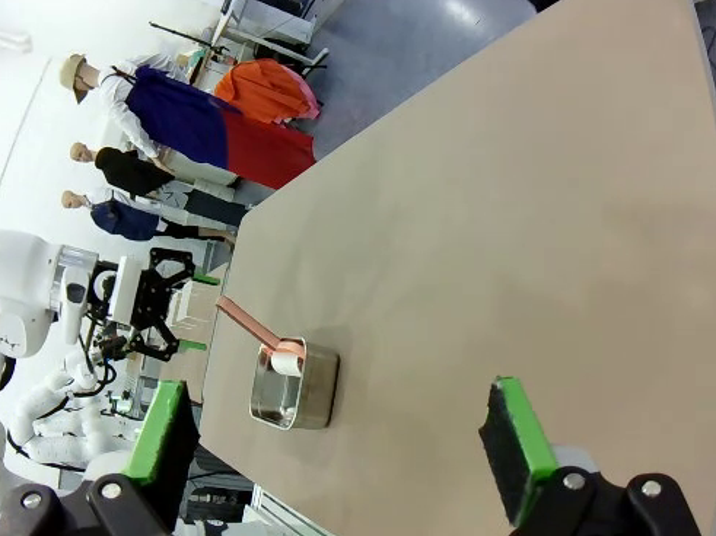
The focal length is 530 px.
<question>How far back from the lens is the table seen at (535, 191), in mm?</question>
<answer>468 mm</answer>
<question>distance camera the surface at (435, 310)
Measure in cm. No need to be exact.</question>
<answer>55 cm</answer>
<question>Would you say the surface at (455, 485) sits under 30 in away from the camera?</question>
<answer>Yes</answer>
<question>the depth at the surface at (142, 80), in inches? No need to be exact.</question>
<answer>88 in</answer>
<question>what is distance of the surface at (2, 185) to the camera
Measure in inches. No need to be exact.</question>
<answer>149 in</answer>
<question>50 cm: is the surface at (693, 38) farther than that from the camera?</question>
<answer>No</answer>
